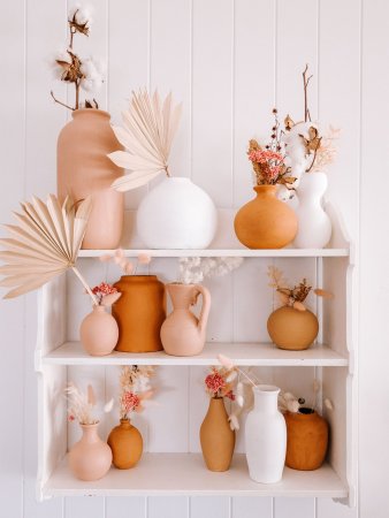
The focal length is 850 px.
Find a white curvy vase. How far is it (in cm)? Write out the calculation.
Location: (266, 436)
Opposite edges: (265, 385), (266, 482)
Size in pixels = sqrt((266 - 265)^2 + (482 - 385)^2) = 97 px
Real size ≈ 20.3 cm
Distance = focal length * real size / size in pixels = 850 * 20.3 / 97 = 177.9 cm
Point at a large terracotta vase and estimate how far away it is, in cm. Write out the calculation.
Location: (91, 174)
Opposite edges: (79, 109), (106, 248)
Size in pixels = sqrt((106 - 79)^2 + (248 - 109)^2) = 142 px
Real size ≈ 29.5 cm
Distance = focal length * real size / size in pixels = 850 * 29.5 / 142 = 176.6 cm
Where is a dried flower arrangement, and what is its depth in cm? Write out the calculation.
Location: (77, 65)
Opposite edges: (76, 6), (79, 107)
Size in pixels = sqrt((79 - 76)^2 + (107 - 6)^2) = 101 px
Real size ≈ 21.5 cm
Distance = focal length * real size / size in pixels = 850 * 21.5 / 101 = 180.9 cm
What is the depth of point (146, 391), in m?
1.890
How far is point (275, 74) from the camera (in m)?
1.947
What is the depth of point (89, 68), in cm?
179.6
